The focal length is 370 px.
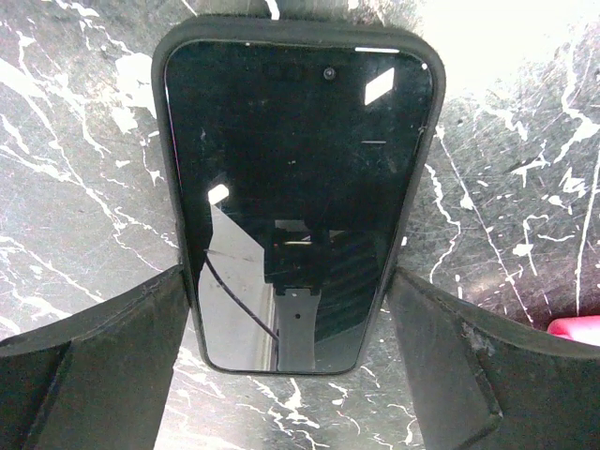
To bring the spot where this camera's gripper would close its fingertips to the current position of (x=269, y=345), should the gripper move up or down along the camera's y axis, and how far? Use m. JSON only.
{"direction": "down", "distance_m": 0.035}

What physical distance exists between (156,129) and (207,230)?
0.04 metres

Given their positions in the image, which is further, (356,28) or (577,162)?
(577,162)

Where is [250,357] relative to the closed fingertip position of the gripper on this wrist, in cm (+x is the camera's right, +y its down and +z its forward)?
(-1.8, 4.3, 2.3)

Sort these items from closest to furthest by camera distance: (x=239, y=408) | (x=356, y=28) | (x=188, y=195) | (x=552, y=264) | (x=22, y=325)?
1. (x=356, y=28)
2. (x=188, y=195)
3. (x=552, y=264)
4. (x=22, y=325)
5. (x=239, y=408)

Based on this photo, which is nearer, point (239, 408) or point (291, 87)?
point (291, 87)

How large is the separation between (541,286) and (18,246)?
214mm

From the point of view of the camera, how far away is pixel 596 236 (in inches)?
5.44

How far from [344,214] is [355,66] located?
0.05 m

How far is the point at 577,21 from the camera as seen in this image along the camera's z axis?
0.307 ft

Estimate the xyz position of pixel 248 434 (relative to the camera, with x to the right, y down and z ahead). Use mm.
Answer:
(-30, 139, 245)

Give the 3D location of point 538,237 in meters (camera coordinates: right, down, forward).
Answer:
(0.093, 0.004, 0.138)

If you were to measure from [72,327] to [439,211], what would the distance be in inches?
4.59

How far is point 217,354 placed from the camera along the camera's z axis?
17.1 centimetres

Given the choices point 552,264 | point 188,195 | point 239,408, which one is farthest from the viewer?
point 239,408

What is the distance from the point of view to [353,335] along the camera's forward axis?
16.1cm

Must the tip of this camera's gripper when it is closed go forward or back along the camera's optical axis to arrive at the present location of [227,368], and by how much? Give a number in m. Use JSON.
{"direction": "forward", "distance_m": 0.029}

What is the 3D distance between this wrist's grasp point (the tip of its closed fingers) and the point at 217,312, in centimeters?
3.4

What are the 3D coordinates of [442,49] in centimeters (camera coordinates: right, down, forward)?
(4.0, -4.8, 9.8)

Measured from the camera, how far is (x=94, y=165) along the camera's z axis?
11.9 cm

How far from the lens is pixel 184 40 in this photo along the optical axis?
9.0 cm

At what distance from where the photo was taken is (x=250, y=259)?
133mm

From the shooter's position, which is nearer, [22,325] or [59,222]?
[59,222]

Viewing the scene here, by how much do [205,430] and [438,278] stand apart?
187mm

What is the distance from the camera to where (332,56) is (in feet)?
0.30

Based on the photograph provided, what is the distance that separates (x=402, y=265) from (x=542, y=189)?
0.181ft

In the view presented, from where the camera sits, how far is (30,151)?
4.57 inches
